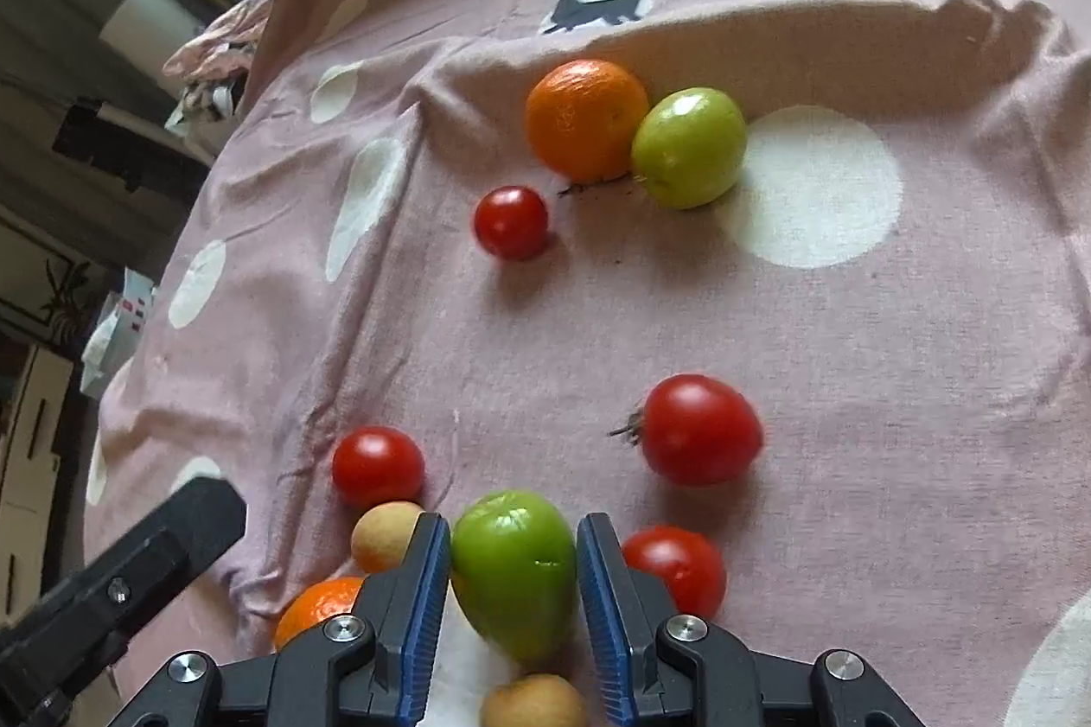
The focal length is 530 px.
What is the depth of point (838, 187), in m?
0.14
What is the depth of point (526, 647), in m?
0.12
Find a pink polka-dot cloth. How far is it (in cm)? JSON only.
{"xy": [905, 335], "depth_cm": 11.3}
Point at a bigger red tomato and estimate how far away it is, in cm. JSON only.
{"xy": [699, 429], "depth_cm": 11.6}
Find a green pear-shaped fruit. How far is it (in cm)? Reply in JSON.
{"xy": [517, 581], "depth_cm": 11.0}
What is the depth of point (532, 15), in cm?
25.2
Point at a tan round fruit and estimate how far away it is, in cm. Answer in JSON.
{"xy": [535, 719], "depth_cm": 10.5}
